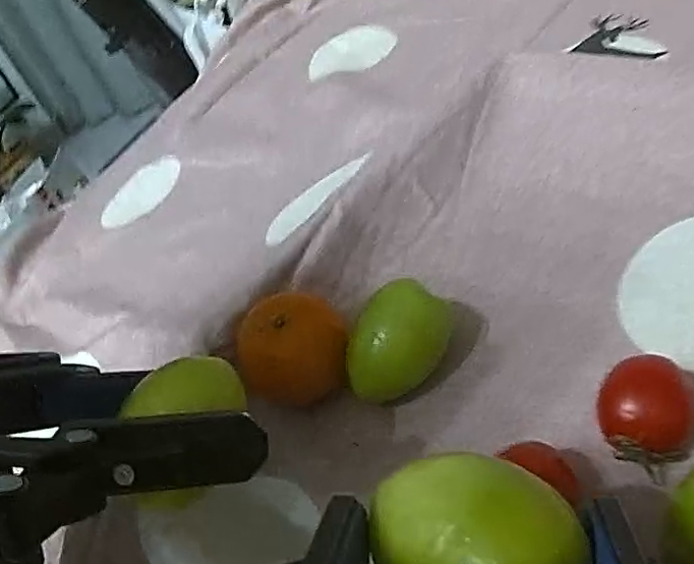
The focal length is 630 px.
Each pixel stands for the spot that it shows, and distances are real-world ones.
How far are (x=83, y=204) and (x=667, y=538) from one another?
49.5 centimetres

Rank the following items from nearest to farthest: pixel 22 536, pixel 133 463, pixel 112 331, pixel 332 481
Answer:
pixel 22 536 → pixel 133 463 → pixel 332 481 → pixel 112 331

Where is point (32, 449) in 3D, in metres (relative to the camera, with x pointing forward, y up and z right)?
(0.121, -0.033, -0.071)

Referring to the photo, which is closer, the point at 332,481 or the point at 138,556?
the point at 138,556

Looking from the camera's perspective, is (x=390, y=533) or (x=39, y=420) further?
(x=39, y=420)

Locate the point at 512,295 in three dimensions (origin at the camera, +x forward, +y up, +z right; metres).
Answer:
(0.237, -0.005, 0.064)

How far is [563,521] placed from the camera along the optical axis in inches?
3.79

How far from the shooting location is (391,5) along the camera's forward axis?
50.6 centimetres

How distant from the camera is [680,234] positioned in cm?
21.6

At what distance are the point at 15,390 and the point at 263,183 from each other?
22.7 centimetres

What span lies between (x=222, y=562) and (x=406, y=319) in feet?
0.334

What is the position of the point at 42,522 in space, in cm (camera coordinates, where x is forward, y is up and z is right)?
(11.1, -4.6, -6.5)

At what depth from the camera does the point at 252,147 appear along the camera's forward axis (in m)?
0.419

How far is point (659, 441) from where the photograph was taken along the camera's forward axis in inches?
6.03

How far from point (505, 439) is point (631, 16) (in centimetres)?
30.8

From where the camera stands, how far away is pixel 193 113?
507mm

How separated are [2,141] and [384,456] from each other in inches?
95.96

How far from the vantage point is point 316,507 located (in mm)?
210

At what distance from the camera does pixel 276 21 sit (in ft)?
1.899

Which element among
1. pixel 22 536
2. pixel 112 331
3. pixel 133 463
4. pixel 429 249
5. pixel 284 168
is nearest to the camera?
pixel 22 536

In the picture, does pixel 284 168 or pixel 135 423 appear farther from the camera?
pixel 284 168

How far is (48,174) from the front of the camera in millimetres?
998

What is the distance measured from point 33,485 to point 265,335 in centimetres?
12.4
